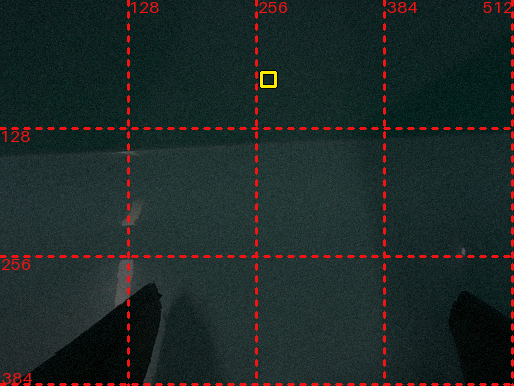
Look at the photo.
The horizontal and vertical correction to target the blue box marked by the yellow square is 1.1 centimetres left and 5.5 centimetres up.
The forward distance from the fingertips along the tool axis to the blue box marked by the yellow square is 2.8 centimetres.
